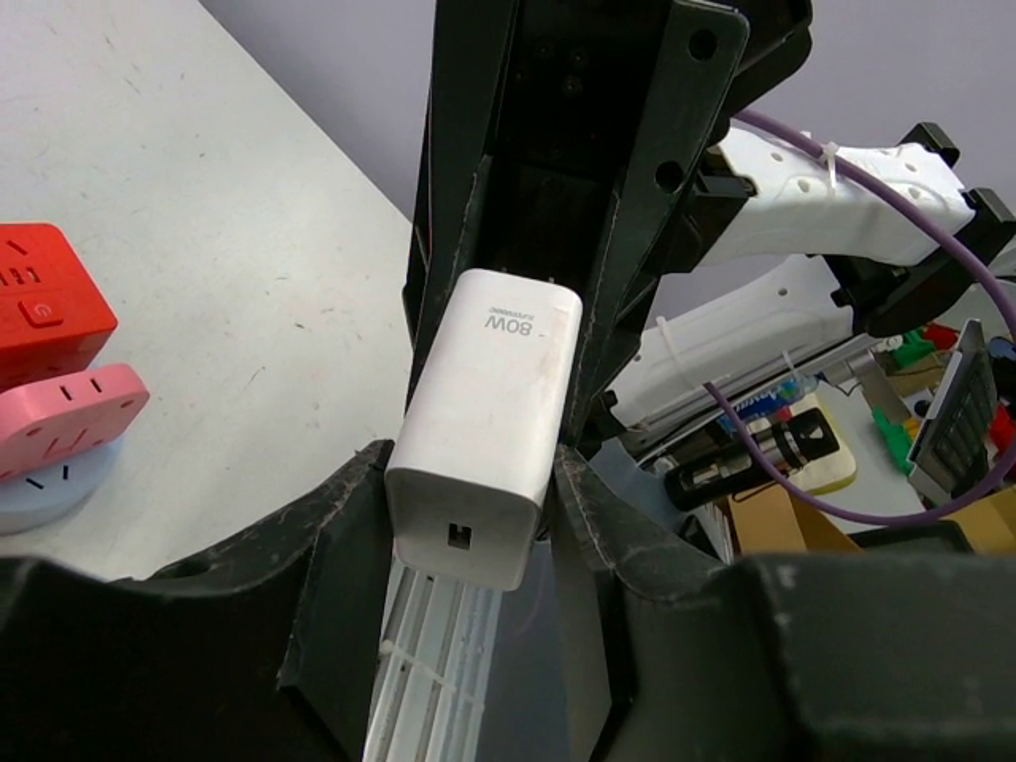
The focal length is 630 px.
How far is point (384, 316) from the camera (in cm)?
59.9
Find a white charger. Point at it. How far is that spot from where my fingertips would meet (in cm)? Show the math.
Where the fingertips would meet: at (473, 457), depth ≈ 14.9 cm
White charger: at (467, 477), depth ≈ 11.4 cm
Forward = object depth - fingertip depth = 11.4 - 14.9 = -3.5 cm
Right of the fingertips ≈ 0.0 cm
Down from the fingertips ≈ 0.0 cm
Total distance = sqrt(forward^2 + right^2 + down^2) = sqrt((-3.5)^2 + 0.0^2 + 0.0^2) = 3.5 cm
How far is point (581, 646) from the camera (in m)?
0.078
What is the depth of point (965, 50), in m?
0.598
